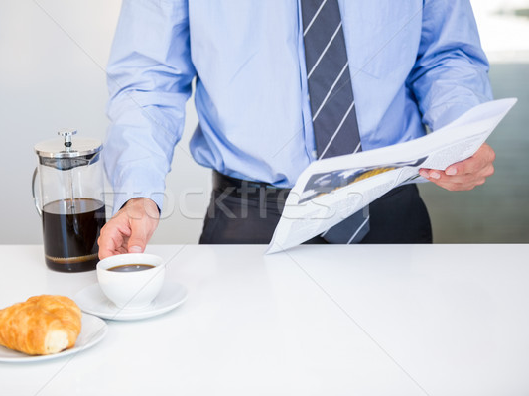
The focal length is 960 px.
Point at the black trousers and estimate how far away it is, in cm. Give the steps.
Location: (267, 203)
Edges: (207, 211), (428, 219)
Size in the image = sqrt((428 - 207)**2 + (219 - 211)**2) = 221 px
Physical size ~ 40.4 cm
Depth = focal length * physical size / size in the image = 960 * 40.4 / 221 = 175.5 cm
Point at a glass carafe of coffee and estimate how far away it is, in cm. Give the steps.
Location: (69, 200)
Edges: (67, 130), (72, 271)
Size in the image = sqrt((72 - 67)**2 + (271 - 130)**2) = 141 px
Physical size ~ 21.1 cm
Depth = focal length * physical size / size in the image = 960 * 21.1 / 141 = 143.7 cm
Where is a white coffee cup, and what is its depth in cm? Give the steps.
Location: (131, 280)
Edges: (99, 280), (164, 277)
Size in the image = sqrt((164 - 99)**2 + (280 - 277)**2) = 65 px
Physical size ~ 8.4 cm
Depth = focal length * physical size / size in the image = 960 * 8.4 / 65 = 124.1 cm
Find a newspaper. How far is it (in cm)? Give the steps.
Location: (377, 174)
Edges: (268, 247), (514, 102)
Size in the image = sqrt((514 - 268)**2 + (247 - 102)**2) = 286 px
Physical size ~ 40.9 cm
Depth = focal length * physical size / size in the image = 960 * 40.9 / 286 = 137.3 cm
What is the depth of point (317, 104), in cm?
163.1
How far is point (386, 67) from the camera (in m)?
1.67
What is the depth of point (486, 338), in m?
1.19
